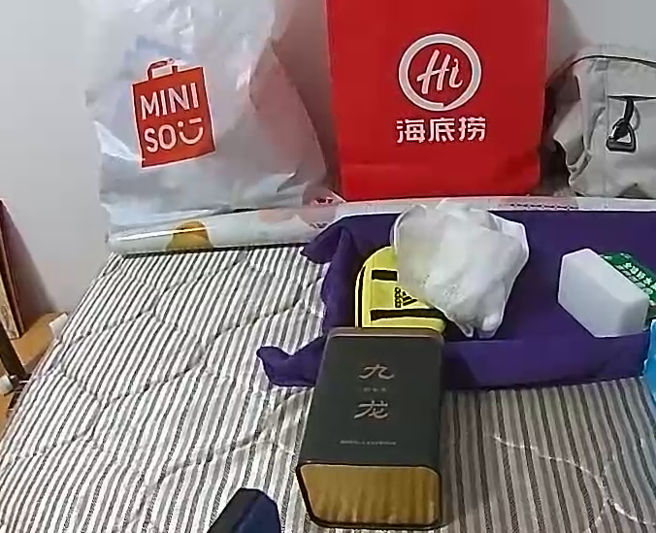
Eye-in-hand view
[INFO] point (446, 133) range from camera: 63 cm
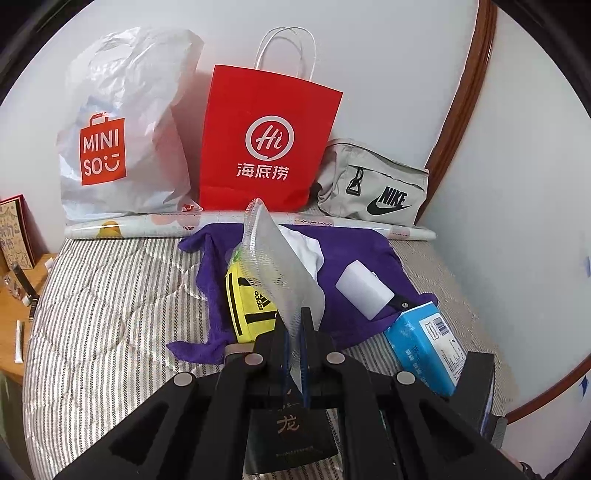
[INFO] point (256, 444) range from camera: 13 cm
